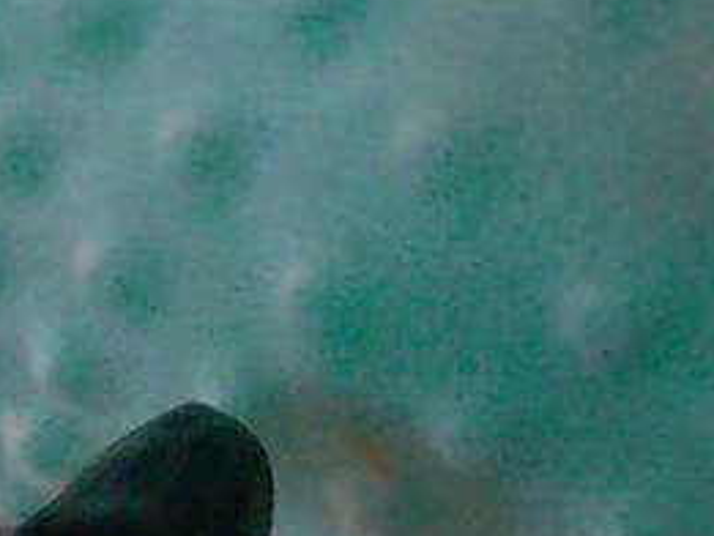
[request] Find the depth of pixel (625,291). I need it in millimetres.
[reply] It's roughly 85 mm from the lens.
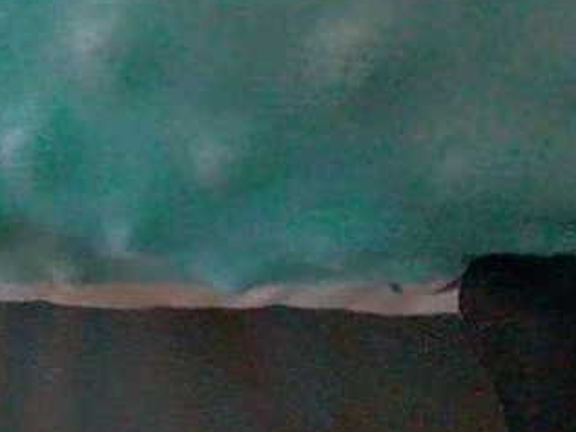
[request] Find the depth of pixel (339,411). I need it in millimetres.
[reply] It's roughly 153 mm from the lens.
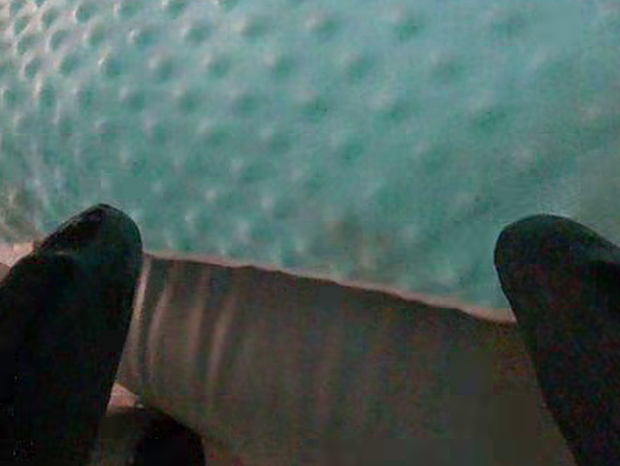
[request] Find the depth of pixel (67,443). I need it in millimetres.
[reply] It's roughly 68 mm from the lens.
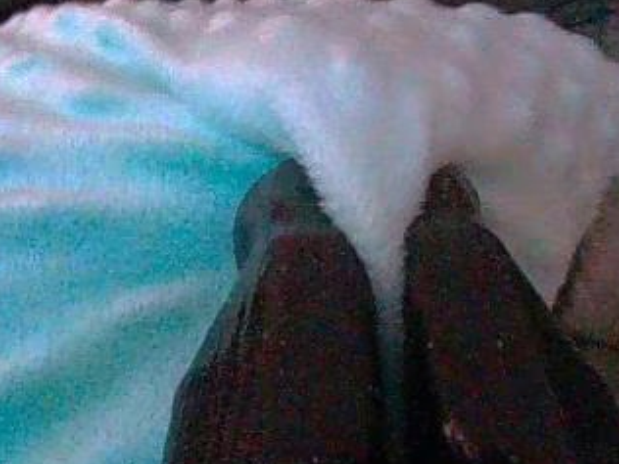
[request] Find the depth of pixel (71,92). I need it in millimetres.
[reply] It's roughly 129 mm from the lens.
